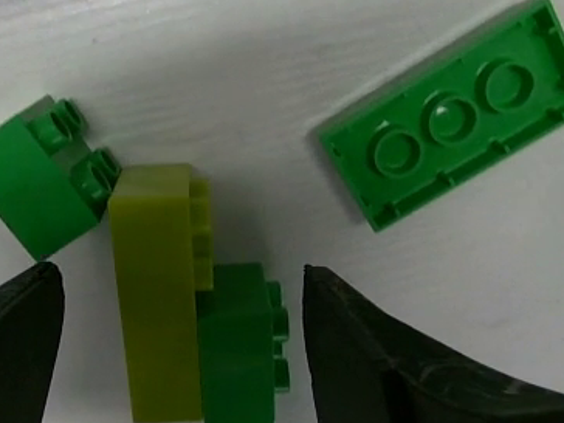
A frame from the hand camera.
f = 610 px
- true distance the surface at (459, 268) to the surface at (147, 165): 0.10 m
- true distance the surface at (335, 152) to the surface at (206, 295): 0.05 m
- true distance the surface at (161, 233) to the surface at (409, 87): 0.07 m
